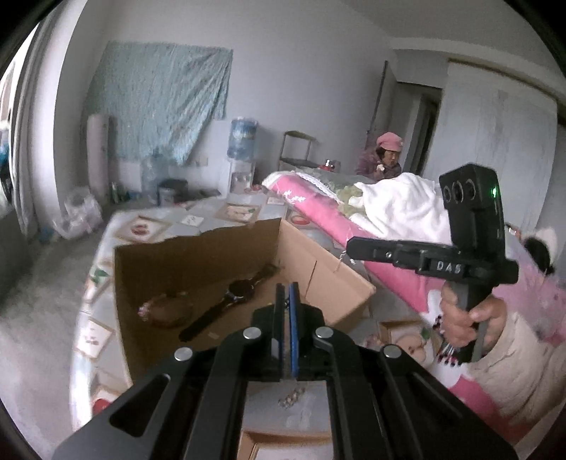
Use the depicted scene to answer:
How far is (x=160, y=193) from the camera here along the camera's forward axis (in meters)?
1.476

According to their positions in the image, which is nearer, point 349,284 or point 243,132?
point 349,284

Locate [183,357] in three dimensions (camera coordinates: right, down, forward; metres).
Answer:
(-0.035, 0.041, 0.061)

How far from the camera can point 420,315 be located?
0.379 metres

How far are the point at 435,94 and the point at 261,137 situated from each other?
269.8 cm

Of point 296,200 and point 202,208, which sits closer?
point 202,208

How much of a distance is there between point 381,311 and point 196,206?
59.8 cm

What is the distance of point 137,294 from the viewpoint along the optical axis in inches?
11.21

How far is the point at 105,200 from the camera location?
4.514 feet

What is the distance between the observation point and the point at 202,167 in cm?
191.4

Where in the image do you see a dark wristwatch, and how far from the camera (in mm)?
[234,297], 347 mm

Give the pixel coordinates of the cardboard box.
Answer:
[318,280]

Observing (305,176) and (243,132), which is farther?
(243,132)

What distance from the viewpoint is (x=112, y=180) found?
1492mm

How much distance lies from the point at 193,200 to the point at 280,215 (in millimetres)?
1477

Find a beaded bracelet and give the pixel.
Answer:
(159,311)

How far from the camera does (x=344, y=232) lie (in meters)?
0.621

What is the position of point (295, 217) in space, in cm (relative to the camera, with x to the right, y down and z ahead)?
(3.7, -6.5, 66.4)

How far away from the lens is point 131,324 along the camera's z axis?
207mm
